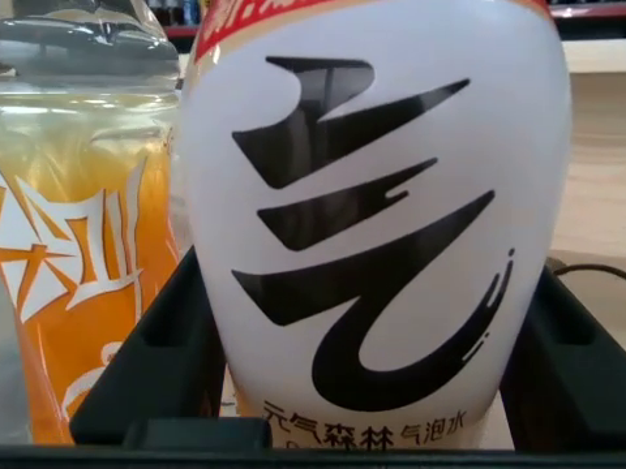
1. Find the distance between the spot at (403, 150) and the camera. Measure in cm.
about 5.7 centimetres
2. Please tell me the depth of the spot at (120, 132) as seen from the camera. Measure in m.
about 0.118 metres
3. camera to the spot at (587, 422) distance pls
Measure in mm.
about 63 millimetres
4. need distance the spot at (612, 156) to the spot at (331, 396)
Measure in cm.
about 39.7 centimetres
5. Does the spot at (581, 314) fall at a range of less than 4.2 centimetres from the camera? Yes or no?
no
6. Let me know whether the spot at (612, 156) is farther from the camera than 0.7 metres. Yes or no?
no
